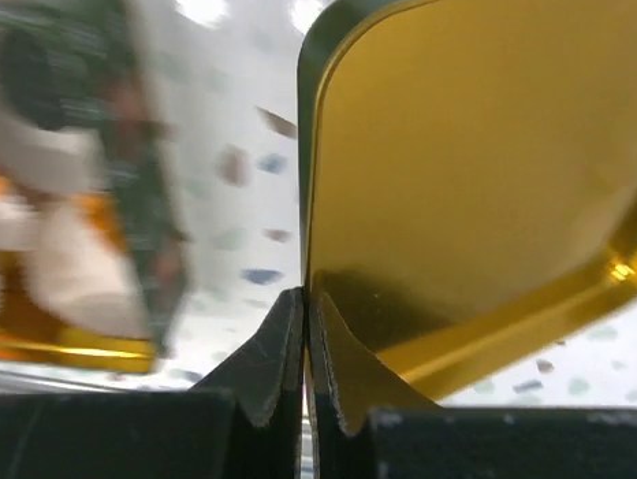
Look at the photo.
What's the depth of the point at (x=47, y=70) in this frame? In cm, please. 18.8 cm.
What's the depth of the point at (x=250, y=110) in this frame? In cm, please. 21.4 cm.
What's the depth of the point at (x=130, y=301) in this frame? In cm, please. 26.6 cm.
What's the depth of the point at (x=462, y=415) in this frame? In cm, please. 3.3 cm.
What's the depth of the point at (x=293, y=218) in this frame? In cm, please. 24.8 cm.
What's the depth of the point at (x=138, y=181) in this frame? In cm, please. 21.7 cm.
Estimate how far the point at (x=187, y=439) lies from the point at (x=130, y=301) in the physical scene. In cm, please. 25.0 cm.
